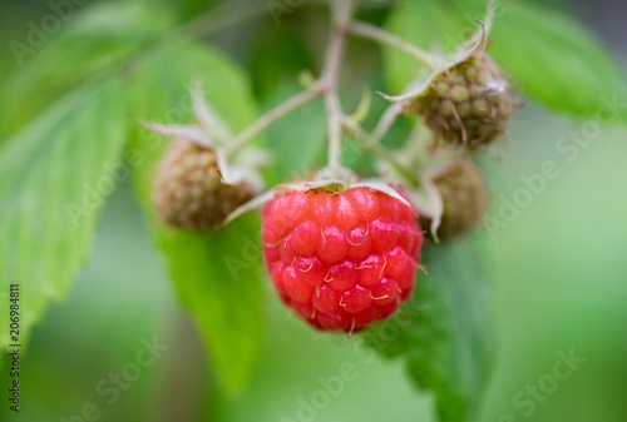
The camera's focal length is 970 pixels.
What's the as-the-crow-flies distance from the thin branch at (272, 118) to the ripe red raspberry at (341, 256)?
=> 25 millimetres
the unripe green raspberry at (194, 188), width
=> 11 millimetres
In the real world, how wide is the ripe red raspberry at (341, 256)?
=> 18 millimetres
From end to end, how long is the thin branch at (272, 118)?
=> 15 millimetres
